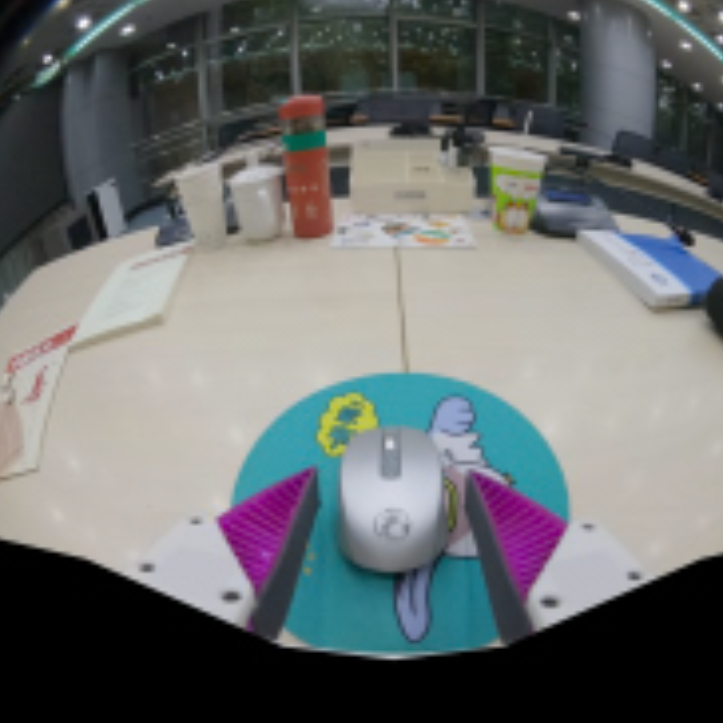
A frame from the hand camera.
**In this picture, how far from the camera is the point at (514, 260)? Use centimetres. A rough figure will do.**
42 centimetres

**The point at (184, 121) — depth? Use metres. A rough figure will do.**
3.59 metres

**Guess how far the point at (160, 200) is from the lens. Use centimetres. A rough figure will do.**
413 centimetres

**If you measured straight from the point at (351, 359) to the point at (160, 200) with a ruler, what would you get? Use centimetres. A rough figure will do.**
542 centimetres

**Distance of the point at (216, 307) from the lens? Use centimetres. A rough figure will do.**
39 centimetres

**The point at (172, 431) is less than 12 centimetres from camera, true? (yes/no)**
No

